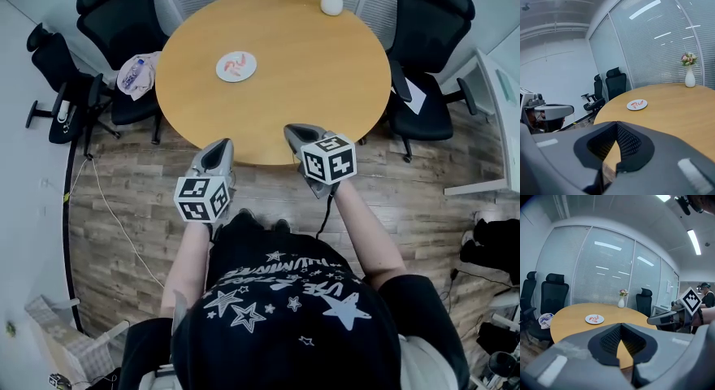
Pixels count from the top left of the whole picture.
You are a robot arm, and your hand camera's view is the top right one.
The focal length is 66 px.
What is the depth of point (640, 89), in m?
0.809
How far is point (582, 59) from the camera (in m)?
1.792
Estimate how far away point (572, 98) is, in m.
1.667
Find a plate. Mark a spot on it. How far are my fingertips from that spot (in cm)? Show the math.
Where the fingertips would meet: at (612, 119), depth ~ 10.7 cm
Plate: at (636, 105), depth ~ 46.3 cm
Ahead = object depth - fingertip depth = 46.3 - 10.7 = 35.6 cm
Right of the fingertips ~ 15.0 cm
Down from the fingertips ~ 7.0 cm
Straight-line distance = sqrt(ahead**2 + right**2 + down**2) = sqrt(35.6**2 + 15.0**2 + 7.0**2) = 39.3 cm
